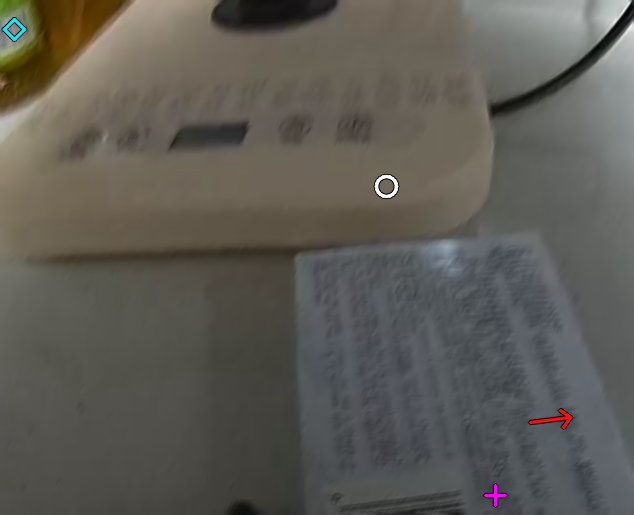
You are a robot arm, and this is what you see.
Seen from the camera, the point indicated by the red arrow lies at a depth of 4 in.
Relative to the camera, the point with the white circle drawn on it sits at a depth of 6 in.
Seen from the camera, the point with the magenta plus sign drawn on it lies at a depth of 4 in.
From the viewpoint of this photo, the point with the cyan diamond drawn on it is 10 in away.
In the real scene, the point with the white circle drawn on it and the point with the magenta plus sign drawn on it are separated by 3 in, point to point.
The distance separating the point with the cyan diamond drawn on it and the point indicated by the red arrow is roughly 12 in.
